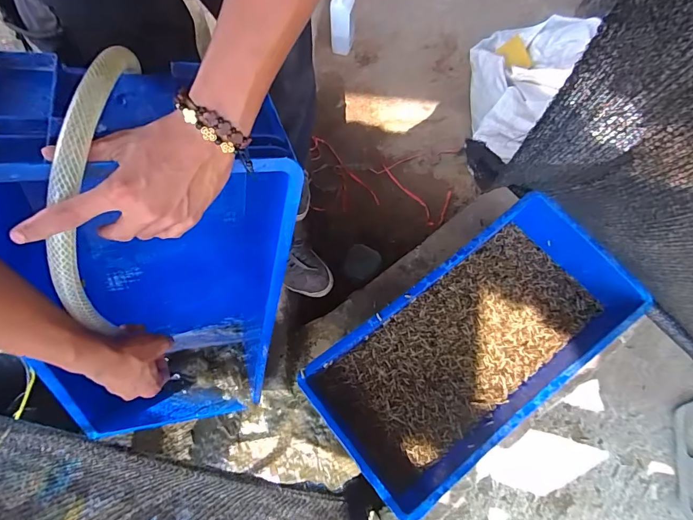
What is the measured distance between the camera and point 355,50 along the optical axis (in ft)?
4.95

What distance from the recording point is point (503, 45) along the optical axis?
1.24 metres

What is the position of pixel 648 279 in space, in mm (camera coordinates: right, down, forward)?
(587, 38, 770)

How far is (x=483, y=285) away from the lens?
943 millimetres

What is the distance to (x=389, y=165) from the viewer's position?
1363 millimetres

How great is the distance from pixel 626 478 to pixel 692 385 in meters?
0.33

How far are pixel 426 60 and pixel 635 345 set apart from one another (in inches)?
47.10

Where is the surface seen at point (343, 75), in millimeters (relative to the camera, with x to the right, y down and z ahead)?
(-12, -685, 1463)

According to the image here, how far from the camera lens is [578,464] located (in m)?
1.01

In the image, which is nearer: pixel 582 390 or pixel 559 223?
pixel 559 223

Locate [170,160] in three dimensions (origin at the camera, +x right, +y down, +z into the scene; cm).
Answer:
(-13.9, -7.8, 30.2)

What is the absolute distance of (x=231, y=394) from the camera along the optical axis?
2.792 feet

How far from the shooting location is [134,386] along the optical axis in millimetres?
438

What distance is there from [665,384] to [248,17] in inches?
52.95

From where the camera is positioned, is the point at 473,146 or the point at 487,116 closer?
the point at 473,146

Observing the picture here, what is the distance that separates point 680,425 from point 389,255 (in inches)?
35.36

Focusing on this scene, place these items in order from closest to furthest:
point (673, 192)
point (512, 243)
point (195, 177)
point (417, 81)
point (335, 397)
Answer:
point (195, 177)
point (673, 192)
point (335, 397)
point (512, 243)
point (417, 81)

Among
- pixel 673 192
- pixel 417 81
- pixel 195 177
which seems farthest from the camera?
pixel 417 81

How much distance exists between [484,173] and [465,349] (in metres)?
0.43

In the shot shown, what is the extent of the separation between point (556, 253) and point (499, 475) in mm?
593

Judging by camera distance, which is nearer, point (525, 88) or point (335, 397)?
point (335, 397)

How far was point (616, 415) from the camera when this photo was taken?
107.3 cm

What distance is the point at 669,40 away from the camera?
258 millimetres
